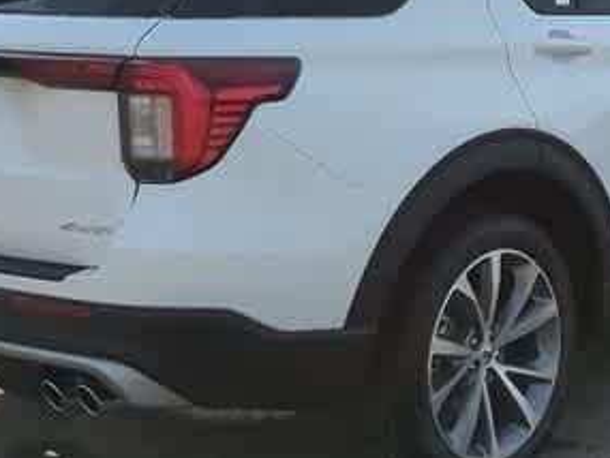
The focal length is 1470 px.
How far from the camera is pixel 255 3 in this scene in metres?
3.57

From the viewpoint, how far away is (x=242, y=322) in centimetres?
354

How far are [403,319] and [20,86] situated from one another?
3.74 feet

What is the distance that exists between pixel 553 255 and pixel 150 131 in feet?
4.48

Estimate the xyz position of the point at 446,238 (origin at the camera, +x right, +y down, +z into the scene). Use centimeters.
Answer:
(38, 3, 394)

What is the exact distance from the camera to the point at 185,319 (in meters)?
3.49

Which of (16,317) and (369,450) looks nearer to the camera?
(16,317)

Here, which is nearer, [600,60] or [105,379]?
[105,379]

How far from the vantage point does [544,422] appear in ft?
14.2

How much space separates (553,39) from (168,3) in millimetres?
1198

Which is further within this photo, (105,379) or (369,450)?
(369,450)

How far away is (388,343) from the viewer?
3858mm

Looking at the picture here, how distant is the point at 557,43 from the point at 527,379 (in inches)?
39.2

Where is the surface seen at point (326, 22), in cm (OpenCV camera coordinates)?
(5, -51, 364)

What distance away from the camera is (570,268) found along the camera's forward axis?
447 centimetres

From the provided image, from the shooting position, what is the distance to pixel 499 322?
4.21 meters

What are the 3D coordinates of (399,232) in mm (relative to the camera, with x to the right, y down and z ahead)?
(238, 8, 3713)

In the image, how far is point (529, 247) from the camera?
4.14 meters

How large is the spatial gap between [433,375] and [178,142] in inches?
43.2

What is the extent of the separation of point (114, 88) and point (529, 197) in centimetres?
139

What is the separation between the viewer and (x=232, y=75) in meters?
3.44
